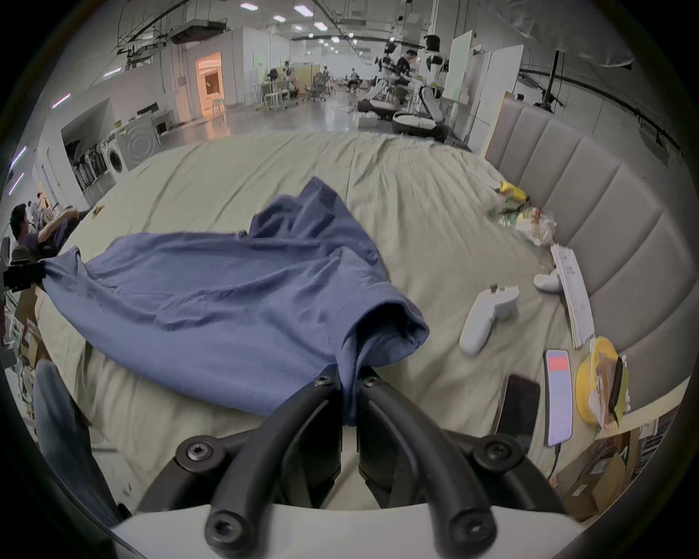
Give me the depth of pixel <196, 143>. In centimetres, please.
71.0 cm.
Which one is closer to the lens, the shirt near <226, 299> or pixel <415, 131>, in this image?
The shirt near <226, 299>.
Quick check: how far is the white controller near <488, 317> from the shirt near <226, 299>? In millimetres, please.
332 mm.
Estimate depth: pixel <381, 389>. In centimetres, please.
8.1 cm.
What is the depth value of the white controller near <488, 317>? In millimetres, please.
230 mm.
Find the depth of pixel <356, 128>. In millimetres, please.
2508 mm.
